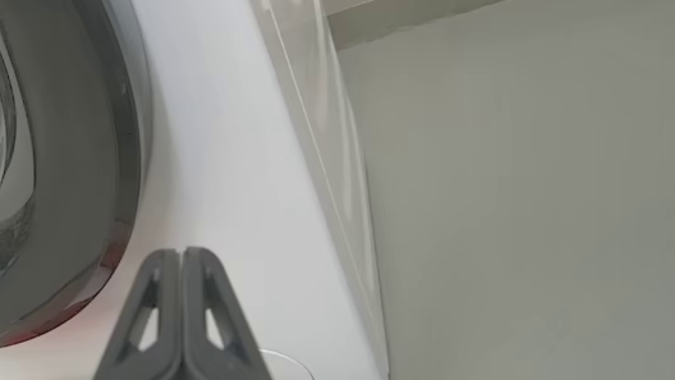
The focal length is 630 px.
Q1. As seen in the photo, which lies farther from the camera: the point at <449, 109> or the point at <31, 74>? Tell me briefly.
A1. That's the point at <449, 109>.

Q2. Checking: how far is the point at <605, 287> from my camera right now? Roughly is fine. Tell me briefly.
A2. Roughly 621 mm.

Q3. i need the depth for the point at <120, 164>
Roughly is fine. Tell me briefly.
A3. Its depth is about 324 mm.

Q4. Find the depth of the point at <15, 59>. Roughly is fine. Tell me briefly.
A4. It's about 292 mm away.

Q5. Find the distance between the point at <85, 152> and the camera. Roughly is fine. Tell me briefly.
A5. It's about 322 mm away.

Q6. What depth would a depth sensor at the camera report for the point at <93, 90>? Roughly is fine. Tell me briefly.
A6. The camera is 299 mm from the point at <93, 90>.

